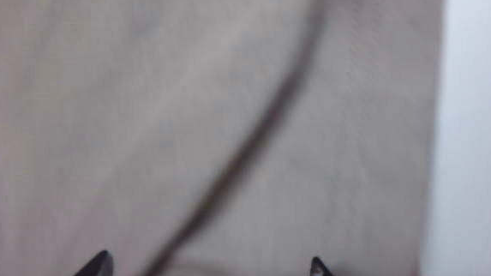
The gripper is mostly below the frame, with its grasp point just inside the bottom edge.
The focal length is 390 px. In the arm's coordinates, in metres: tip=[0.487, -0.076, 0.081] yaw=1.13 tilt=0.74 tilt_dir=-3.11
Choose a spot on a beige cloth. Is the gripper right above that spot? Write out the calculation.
Beige cloth: pixel (171, 57)
Spot straight below the gripper: (260, 235)
Offset right in the picture ≈ -0.037 m
Offset up in the picture ≈ 0.063 m
Picture right, in the arm's axes = (cos(yaw), sin(yaw)) = (cos(1.13), sin(1.13)) = (0.427, 0.904)
Picture up, in the arm's axes = (-sin(yaw), cos(yaw)) = (-0.904, 0.427)
Move = offset right × picture right + offset up × picture up = -0.037 × (0.427, 0.904) + 0.063 × (-0.904, 0.427) = (-0.073, -0.007) m
Target = tip + move = (0.487, -0.076) + (-0.073, -0.007) = (0.414, -0.083) m
Length of the move = √((-0.073)² + (-0.007)²) = 0.073 m
Lined up (within 0.02 m)? 0.073 ≥ 0.02, so no
